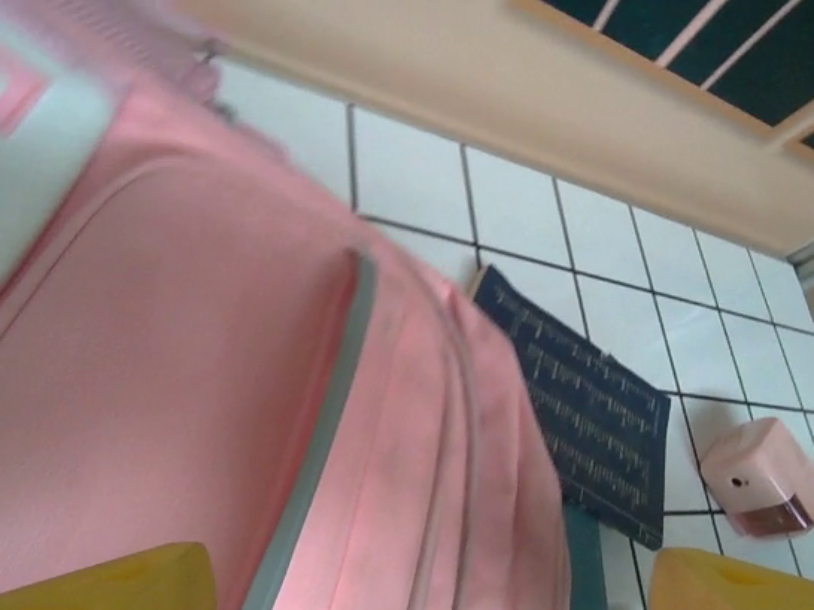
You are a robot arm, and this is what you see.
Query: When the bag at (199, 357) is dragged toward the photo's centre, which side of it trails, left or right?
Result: left
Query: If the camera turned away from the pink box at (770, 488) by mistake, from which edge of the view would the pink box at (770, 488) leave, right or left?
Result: right
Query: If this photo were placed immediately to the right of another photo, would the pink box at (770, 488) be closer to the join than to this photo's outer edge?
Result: no
